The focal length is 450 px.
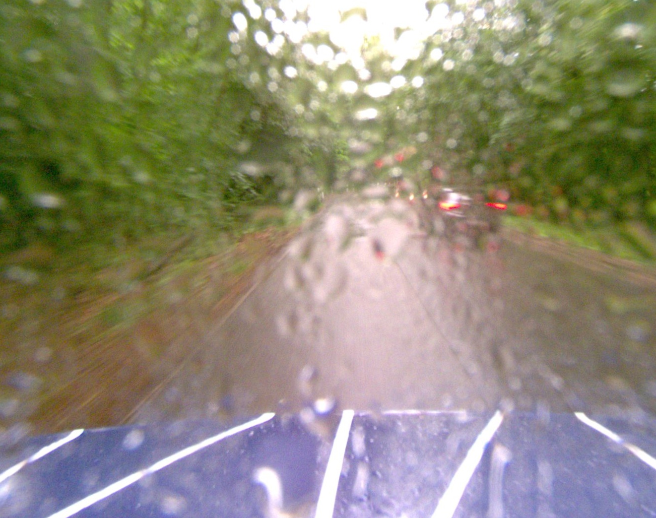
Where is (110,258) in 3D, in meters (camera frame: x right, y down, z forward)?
(-4.03, -0.07, 8.76)

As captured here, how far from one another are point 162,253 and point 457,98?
17.6 m

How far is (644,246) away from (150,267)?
11.6 m

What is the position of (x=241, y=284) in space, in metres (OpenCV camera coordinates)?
(-1.42, 0.37, 7.79)

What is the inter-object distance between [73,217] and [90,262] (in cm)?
197

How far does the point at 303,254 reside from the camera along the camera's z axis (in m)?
10.9

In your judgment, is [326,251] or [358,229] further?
[358,229]

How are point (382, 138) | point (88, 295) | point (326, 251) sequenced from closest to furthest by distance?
point (88, 295), point (326, 251), point (382, 138)

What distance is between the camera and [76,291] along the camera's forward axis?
23.4ft

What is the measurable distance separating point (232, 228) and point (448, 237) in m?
8.51

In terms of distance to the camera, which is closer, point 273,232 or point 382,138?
point 273,232

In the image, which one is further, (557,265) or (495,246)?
(495,246)

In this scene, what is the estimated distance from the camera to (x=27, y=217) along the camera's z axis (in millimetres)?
7094

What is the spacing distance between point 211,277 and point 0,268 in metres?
3.05

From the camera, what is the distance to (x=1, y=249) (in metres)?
6.94

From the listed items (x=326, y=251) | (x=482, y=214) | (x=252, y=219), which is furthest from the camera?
(x=252, y=219)

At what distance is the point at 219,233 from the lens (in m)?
14.3

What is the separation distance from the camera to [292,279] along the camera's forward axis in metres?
8.23

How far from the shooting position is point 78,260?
26.8ft

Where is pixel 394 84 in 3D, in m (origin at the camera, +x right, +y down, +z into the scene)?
(6.17, -16.06, 39.28)

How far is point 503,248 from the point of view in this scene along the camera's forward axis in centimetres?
1092

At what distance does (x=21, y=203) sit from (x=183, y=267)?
375 centimetres

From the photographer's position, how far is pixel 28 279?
22.1 ft
